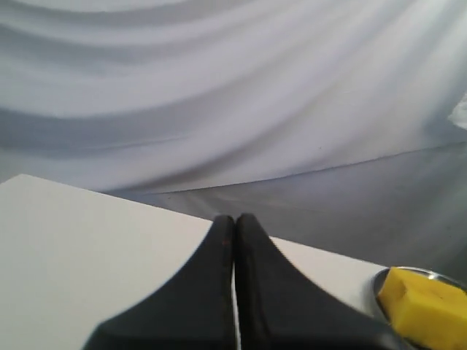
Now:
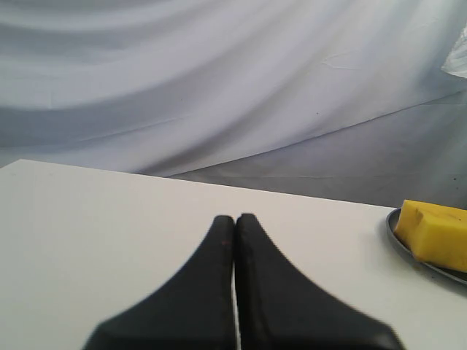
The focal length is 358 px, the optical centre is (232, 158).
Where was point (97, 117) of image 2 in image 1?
[102, 130]
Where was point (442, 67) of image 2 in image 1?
[449, 116]
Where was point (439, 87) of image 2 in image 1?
[444, 135]
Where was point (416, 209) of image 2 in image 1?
[401, 281]
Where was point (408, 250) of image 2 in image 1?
[388, 321]
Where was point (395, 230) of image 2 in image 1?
[378, 294]
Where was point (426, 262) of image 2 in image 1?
[404, 338]
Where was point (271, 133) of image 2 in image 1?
[272, 161]
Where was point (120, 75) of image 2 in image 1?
[129, 92]
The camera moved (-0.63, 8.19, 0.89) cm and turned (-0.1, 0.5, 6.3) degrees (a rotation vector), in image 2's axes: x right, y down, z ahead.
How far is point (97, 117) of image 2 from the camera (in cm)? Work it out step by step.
Same point in image 1: (102, 130)
Lens distortion: small
With the camera's turn undone = (102, 130) rotated by (0.1, -0.5, -6.3) degrees = (96, 144)
Parallax in y = 144 − 117 = 27 px
Pixels from centre = 144 − 158 = -14 px
Depth = (focal length × move down − pixels from centre × move ahead) / parallax = (358 × 8.19 − (-14) × 0.89) / 27 = (2932.02 − (-12.46)) / 27 = 2944.48 / 27 = 109.1 cm
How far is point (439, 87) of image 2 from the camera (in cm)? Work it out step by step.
Same point in image 1: (444, 135)
Lens distortion: small
With the camera's turn undone = (444, 135) rotated by (0.1, -0.5, -6.3) degrees = (436, 112)
Parallax in y = 112 − 87 = 25 px
Pixels from centre = 112 − 158 = -46 px
Depth = (focal length × move down − pixels from centre × move ahead) / parallax = (358 × 8.19 − (-46) × 0.89) / 25 = (2932.02 − (-40.94)) / 25 = 2972.96 / 25 = 118.9 cm
